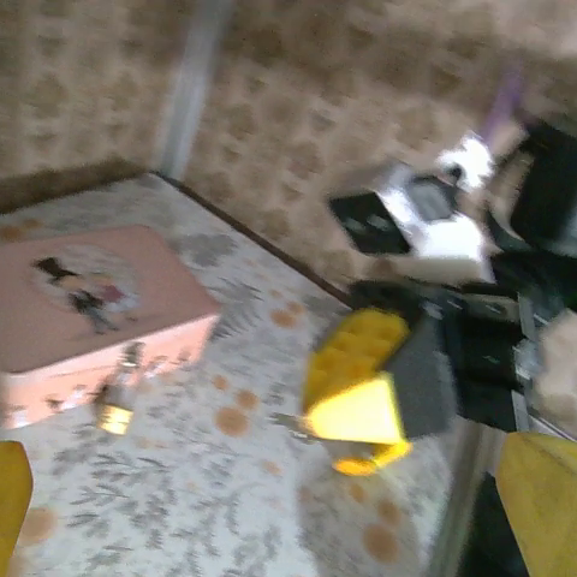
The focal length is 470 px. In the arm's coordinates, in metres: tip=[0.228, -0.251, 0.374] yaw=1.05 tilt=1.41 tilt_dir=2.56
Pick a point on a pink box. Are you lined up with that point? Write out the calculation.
Pink box: pixel (58, 301)
Where the gripper would land, going straight down: below the picture
Error right in the picture ≈ -0.126 m
Error up in the picture ≈ 0.322 m
Picture right, in the arm's axes = (cos(yaw), sin(yaw)) = (cos(1.05), sin(1.05)) = (0.498, 0.867)
Picture up, in the arm's axes = (-sin(yaw), cos(yaw)) = (-0.867, 0.498)
Move = error right · picture right + error up · picture up = -0.126 · (0.498, 0.867) + 0.322 · (-0.867, 0.498) = (-0.342, 0.051) m
New position = tip + move = (0.228, -0.251) + (-0.342, 0.051) = (-0.114, -0.200) m
Distance to move = √((-0.342)² + 0.051²) = 0.346 m
Lined up (within 0.02 m)? 0.346 ≥ 0.02, so no
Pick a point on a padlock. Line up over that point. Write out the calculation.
Padlock: pixel (118, 403)
Where the gripper would land, going straight down: below the picture
Error right in the picture ≈ -0.043 m
Error up in the picture ≈ 0.276 m
Picture right, in the arm's axes = (cos(yaw), sin(yaw)) = (cos(1.05), sin(1.05)) = (0.498, 0.867)
Picture up, in the arm's axes = (-sin(yaw), cos(yaw)) = (-0.867, 0.498)
Move = error right · picture right + error up · picture up = -0.043 · (0.498, 0.867) + 0.276 · (-0.867, 0.498) = (-0.261, 0.100) m
New position = tip + move = (0.228, -0.251) + (-0.261, 0.100) = (-0.033, -0.151) m
Distance to move = √((-0.261)² + 0.100²) = 0.280 m
Lined up before the move (within 0.02 m)? 0.280 ≥ 0.02, so no
